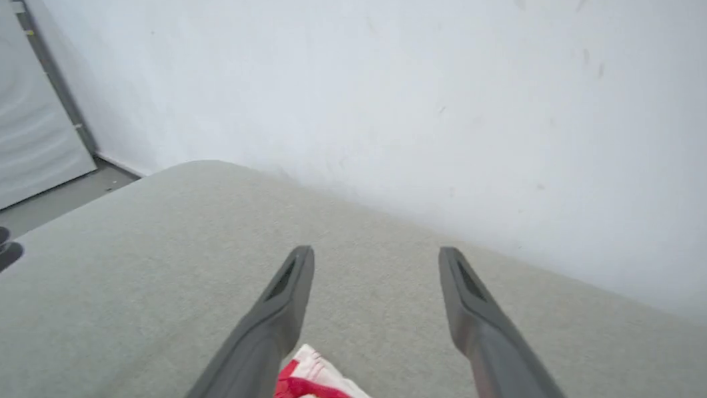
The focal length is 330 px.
From the camera's point of view, how much farther is the point at (240, 71) than the point at (653, 393)? 46.7 centimeters
Depth to the point at (257, 162), please. 82.4 centimeters
Which one is closer up, the point at (126, 31) or the point at (433, 122)? The point at (433, 122)
What's the straight distance from the point at (257, 162) over to the point at (135, 69)? 49.2 centimeters
If I'm looking through this camera, how far away is the point at (279, 295)? 8.4 centimeters
What's the camera's distance to the point at (135, 69)? 96.9 centimeters
What's the 3D distance the point at (653, 393) to the point at (240, 71)? 77.4 centimeters
